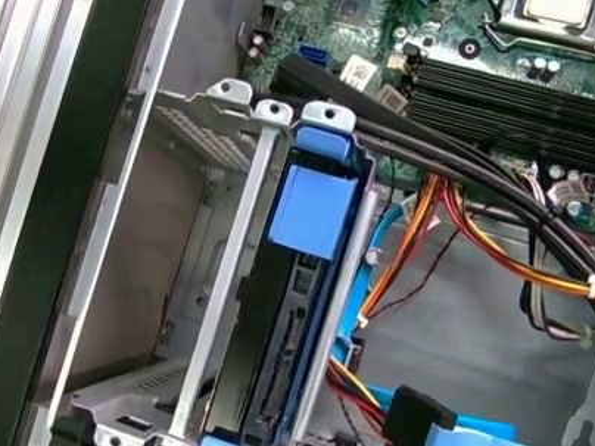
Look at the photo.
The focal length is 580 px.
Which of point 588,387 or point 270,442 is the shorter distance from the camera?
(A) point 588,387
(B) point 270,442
B
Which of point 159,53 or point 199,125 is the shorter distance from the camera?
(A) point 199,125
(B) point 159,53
B
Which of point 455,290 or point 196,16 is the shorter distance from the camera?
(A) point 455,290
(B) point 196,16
B
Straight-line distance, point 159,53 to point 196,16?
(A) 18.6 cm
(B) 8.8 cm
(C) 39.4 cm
B
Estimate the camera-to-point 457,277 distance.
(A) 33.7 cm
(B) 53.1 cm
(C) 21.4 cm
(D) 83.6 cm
A
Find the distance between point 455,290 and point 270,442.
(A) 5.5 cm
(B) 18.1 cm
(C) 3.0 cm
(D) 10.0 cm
B
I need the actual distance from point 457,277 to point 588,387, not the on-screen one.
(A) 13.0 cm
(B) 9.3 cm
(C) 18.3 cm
B
